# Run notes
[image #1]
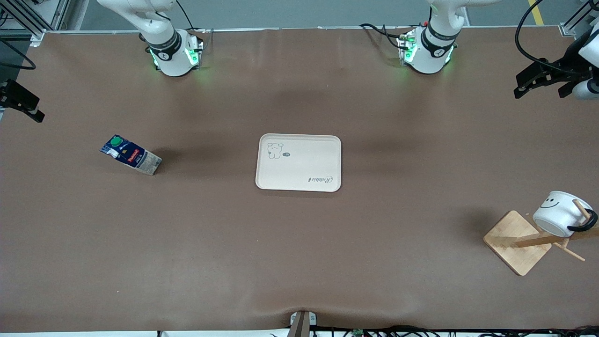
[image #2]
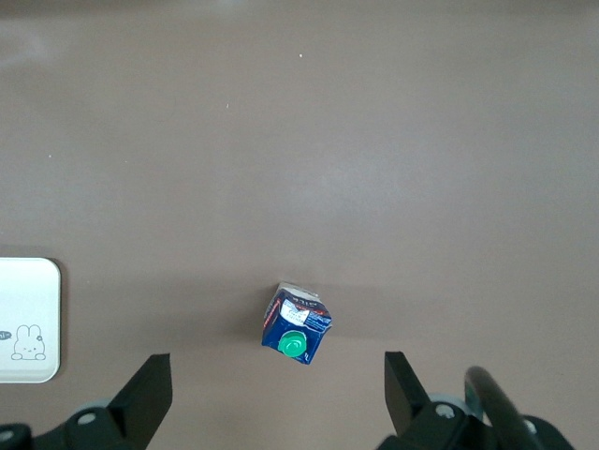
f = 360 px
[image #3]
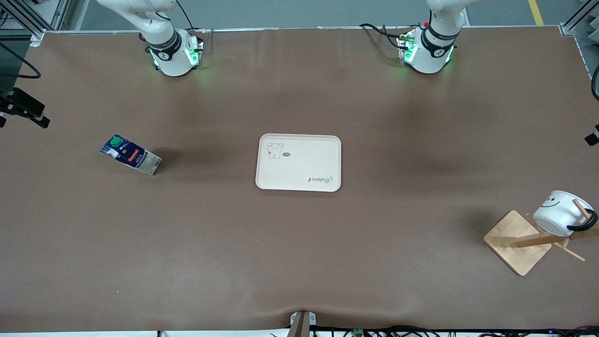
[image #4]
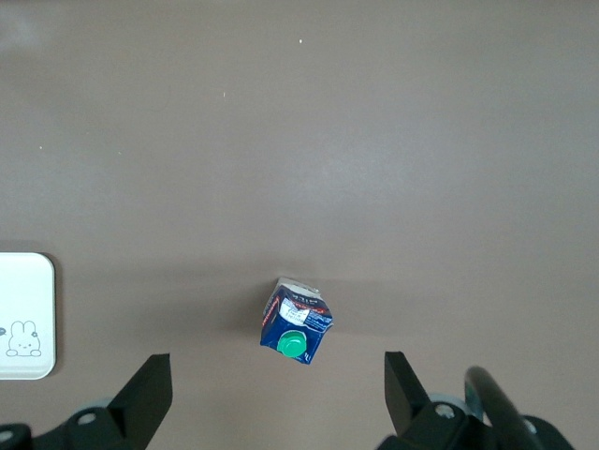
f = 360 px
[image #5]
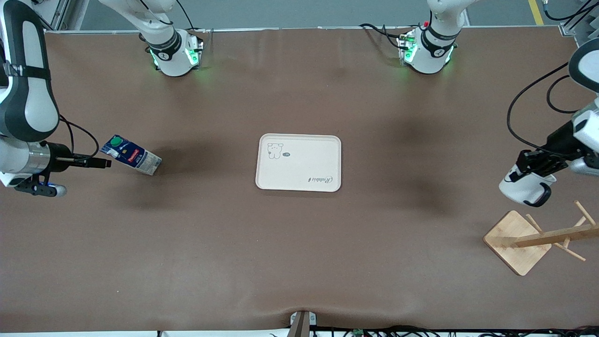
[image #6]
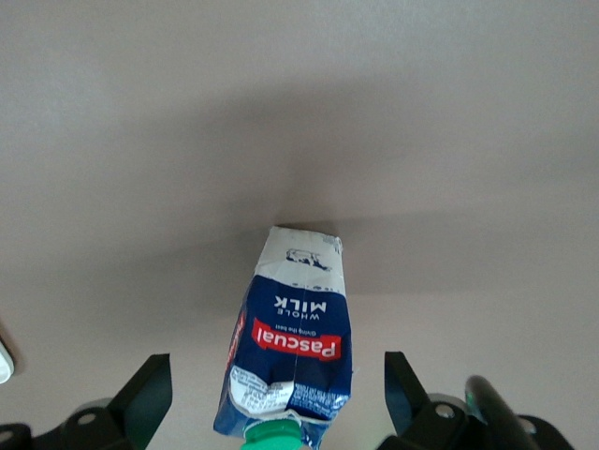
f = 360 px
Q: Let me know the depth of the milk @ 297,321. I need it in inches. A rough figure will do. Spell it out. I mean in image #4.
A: seventeen inches
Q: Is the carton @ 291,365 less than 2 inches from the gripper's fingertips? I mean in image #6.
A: yes
